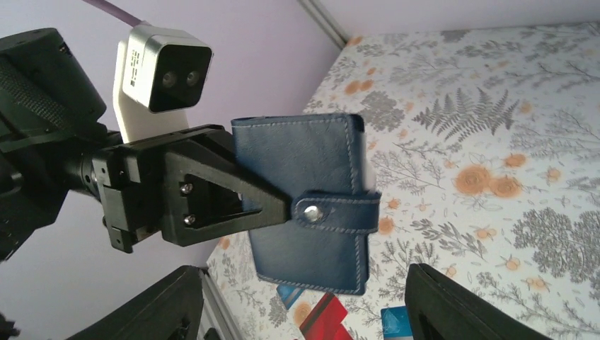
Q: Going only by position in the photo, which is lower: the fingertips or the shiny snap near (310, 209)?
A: the fingertips
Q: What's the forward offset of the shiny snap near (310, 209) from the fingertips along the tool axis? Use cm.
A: 7.0
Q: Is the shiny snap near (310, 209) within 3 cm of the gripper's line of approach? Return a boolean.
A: true
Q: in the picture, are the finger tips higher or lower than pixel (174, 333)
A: higher
